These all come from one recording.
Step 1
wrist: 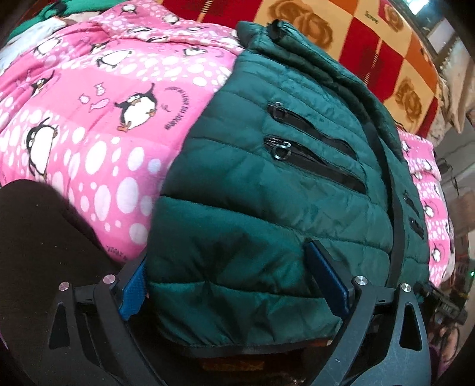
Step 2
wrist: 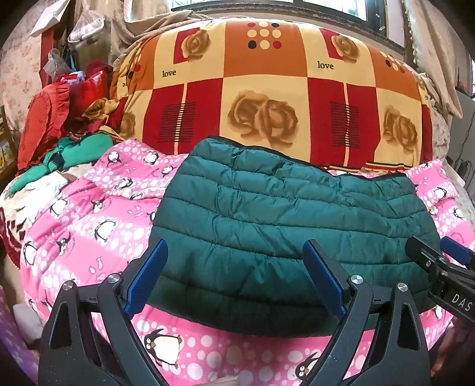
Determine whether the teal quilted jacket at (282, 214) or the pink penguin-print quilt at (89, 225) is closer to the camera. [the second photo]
The teal quilted jacket
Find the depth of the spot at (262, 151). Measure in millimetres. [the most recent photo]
274 millimeters
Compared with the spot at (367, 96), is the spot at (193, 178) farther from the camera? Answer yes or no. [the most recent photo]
No
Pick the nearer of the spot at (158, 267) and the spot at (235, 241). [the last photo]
The spot at (158, 267)
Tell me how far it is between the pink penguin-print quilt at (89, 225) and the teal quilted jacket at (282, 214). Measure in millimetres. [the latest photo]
362 millimeters
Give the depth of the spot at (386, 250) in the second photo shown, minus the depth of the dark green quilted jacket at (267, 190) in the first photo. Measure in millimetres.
44 millimeters
